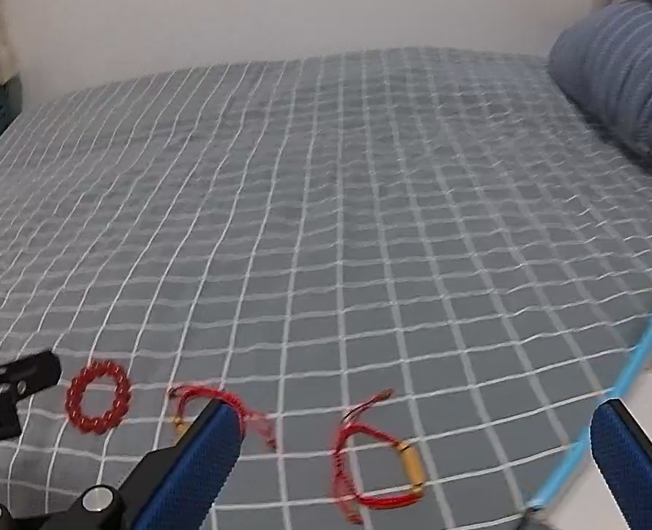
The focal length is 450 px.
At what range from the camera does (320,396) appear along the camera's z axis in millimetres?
331

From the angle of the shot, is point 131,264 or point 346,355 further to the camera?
point 131,264

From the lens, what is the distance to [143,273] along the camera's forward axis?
49.3 centimetres

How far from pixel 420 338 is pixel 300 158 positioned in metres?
0.43

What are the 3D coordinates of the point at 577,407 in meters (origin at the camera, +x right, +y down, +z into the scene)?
(0.185, 0.108, 0.287)

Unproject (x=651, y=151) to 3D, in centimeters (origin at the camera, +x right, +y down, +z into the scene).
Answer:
(52.8, -20.0, 58.8)

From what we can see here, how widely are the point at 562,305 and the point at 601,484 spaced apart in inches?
7.53

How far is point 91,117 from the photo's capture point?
3.081 feet

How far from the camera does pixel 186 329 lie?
41.0 centimetres

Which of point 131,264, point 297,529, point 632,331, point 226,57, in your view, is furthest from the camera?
point 226,57

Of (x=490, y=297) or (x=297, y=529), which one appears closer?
(x=297, y=529)

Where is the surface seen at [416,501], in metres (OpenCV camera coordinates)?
(0.051, 0.149, 0.252)

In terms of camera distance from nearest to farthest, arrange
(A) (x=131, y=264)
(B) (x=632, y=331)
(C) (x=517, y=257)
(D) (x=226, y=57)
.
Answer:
1. (B) (x=632, y=331)
2. (C) (x=517, y=257)
3. (A) (x=131, y=264)
4. (D) (x=226, y=57)

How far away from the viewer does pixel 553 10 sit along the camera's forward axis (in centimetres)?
93.7

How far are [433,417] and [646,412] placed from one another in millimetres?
173

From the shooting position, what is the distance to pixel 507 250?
1.552ft

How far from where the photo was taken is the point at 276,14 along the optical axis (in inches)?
39.19

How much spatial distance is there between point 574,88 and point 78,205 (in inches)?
38.54

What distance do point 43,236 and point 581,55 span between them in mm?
1029

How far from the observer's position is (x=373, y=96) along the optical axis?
86.9cm

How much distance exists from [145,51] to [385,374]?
1.09m

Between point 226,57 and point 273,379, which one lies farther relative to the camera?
point 226,57

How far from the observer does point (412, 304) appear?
0.41 metres
